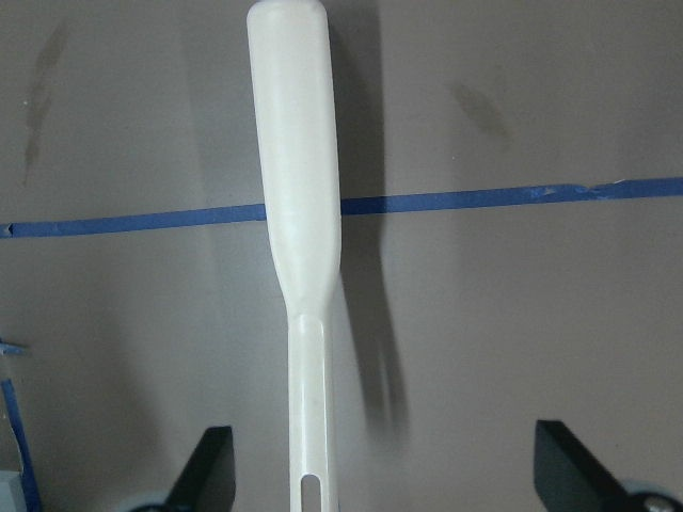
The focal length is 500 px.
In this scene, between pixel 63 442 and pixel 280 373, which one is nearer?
pixel 280 373

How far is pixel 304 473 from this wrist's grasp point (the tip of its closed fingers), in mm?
112

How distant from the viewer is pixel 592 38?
26.0 cm

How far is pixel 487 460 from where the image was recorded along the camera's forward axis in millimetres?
318

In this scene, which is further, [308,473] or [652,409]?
[652,409]

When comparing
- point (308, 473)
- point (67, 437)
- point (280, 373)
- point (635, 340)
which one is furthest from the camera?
point (67, 437)

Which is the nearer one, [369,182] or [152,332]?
[369,182]

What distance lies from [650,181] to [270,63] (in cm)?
21.1

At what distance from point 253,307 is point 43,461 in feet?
0.707

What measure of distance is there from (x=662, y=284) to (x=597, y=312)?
3.8 centimetres

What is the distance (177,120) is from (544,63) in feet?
0.698

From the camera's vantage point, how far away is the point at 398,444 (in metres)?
0.324

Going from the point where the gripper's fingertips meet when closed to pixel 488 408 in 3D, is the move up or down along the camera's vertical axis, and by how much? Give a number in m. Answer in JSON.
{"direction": "down", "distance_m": 0.037}

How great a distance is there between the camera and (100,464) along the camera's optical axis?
36.7cm

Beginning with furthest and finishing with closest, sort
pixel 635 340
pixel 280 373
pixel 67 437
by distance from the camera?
pixel 67 437 → pixel 280 373 → pixel 635 340

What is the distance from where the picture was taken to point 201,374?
336mm

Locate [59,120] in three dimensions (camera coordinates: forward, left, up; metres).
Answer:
(0.313, 0.180, 0.086)

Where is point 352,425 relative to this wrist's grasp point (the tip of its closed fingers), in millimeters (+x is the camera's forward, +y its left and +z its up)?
(166, 6, -54)

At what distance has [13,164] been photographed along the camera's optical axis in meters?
0.324

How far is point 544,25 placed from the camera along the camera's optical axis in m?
0.262

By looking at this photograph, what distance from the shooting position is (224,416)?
34.1cm

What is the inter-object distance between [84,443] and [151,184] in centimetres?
20.3

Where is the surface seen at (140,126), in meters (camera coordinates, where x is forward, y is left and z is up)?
(0.306, 0.125, 0.080)

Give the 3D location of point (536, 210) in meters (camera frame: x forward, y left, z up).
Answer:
(0.281, -0.109, 0.026)

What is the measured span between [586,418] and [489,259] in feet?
0.381

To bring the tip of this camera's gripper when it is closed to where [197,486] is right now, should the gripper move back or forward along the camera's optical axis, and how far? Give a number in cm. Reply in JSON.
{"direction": "back", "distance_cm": 4.7}

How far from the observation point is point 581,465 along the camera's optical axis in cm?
11.8
